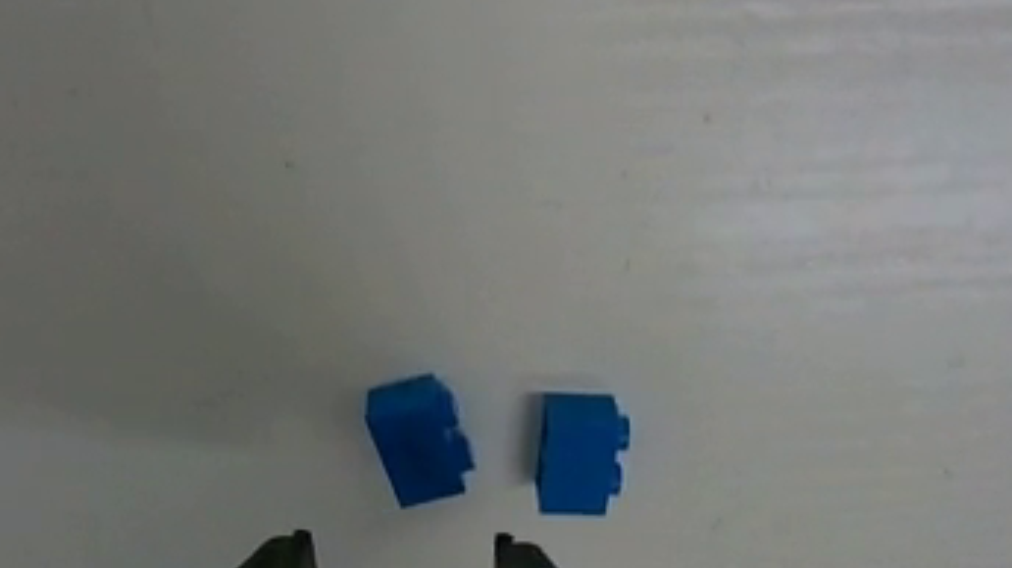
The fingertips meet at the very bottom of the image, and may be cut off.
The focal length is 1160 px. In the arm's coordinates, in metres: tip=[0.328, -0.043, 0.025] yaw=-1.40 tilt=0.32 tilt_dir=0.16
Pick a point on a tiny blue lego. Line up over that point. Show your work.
Tiny blue lego: at (413, 416)
Spot straight below the gripper: (402, 495)
Gap right in the image: about 0.002 m
Gap up in the image: about 0.012 m
Image right, in the arm's axes = (cos(yaw), sin(yaw)) = (cos(-1.40), sin(-1.40)) = (0.170, -0.985)
Image up, in the arm's axes = (-sin(yaw), cos(yaw)) = (0.985, 0.170)
Move = gap right * image right + gap up * image up = 0.002 * (0.170, -0.985) + 0.012 * (0.985, 0.170) = (0.012, 0.000) m
New position = tip + move = (0.328, -0.043) + (0.012, 0.000) = (0.340, -0.043) m
Length of the move = sqrt(0.012^2 + 0.000^2) = 0.012 m
Already lined up (within 0.02 m)? 0.012 < 0.02, so yes
